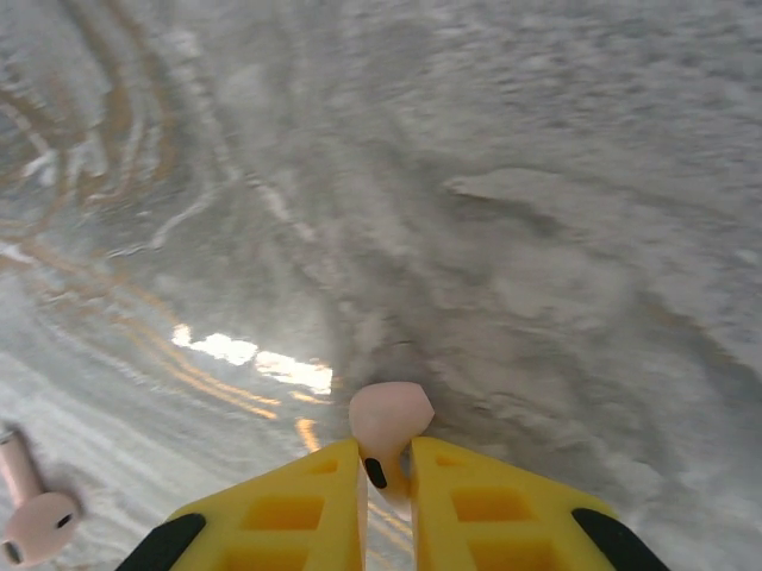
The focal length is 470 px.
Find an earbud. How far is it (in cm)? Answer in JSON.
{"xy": [389, 413], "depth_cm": 9.2}
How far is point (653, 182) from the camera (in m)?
0.078
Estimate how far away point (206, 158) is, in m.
0.092
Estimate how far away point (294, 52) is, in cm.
8.4
